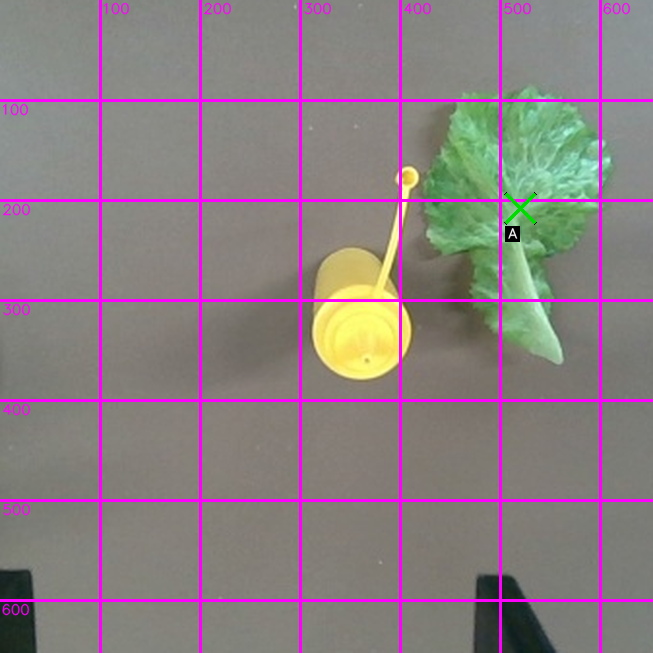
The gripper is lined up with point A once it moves 14.4 centimetres right and 9.3 centimetres up.
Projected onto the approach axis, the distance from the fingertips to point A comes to 31.4 centimetres.
